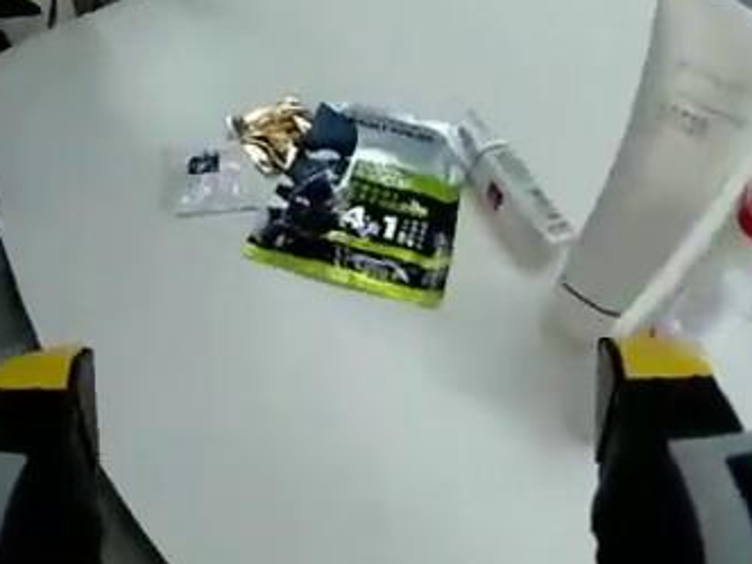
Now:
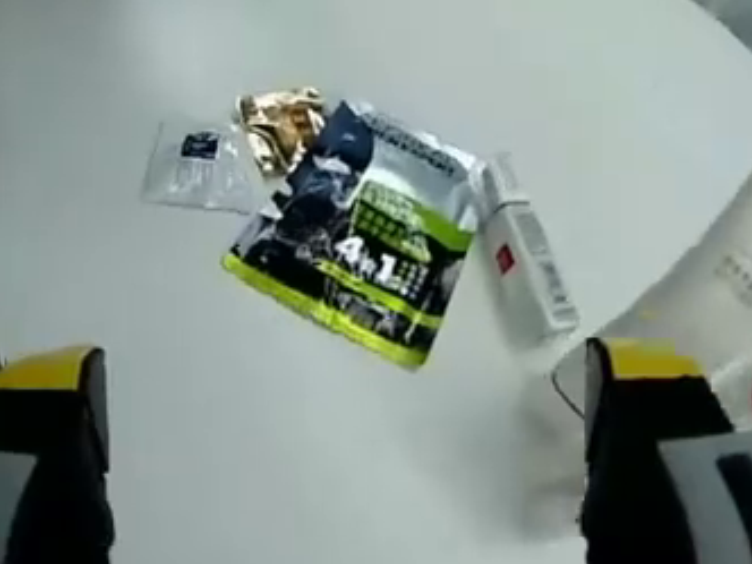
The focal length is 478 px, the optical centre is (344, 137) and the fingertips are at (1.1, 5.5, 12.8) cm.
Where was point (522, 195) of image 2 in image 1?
[498, 140]
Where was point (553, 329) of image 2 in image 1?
[553, 244]
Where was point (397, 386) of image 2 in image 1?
[418, 324]
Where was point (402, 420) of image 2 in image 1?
[425, 353]
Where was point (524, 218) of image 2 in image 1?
[504, 157]
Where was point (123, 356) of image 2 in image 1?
[160, 350]
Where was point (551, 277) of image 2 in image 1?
[539, 199]
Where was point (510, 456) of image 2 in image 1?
[534, 368]
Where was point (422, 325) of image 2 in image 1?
[433, 268]
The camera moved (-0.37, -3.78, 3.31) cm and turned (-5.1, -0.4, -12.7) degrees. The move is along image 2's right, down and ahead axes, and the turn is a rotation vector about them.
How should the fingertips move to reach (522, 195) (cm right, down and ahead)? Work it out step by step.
Same point in image 1: (498, 140)
Lens distortion: small
With the camera's turn undone = (498, 140) rotated by (5.1, 0.4, 12.7) degrees = (502, 132)
Shift in y = 132 - 195 = -63 px
Pixels from centre = 132 - 137 = -5 px
Depth = (focal length * move down - pixels from centre * move ahead) / shift = (478 * (-3.78) - (-5) * 3.31) / (-63) = (-1806.84 - (-16.55)) / (-63) = -1790.29 / (-63) = 28.4 cm
Right of the camera: about 11.2 cm
Down from the camera: about 3.7 cm
From the fingertips = (right, down, depth) - fingertips = (11.2, 3.7, 28.4) - (1.1, 5.5, 12.8) = (10.1, -1.8, 15.6) cm
If I closed now, would that point be between the fingertips? no
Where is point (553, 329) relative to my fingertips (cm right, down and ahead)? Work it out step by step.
Same point in image 1: (553, 244)
Lens distortion: too large to triangulate
Estimated depth: about 21.7 cm
Right of the camera: about 10.9 cm
Down from the camera: about 10.0 cm
From the fingertips = (right, down, depth) - fingertips = (10.9, 10.0, 21.7) - (1.1, 5.5, 12.8) = (9.8, 4.5, 8.9) cm
If I closed now, would that point be between the fingertips? no
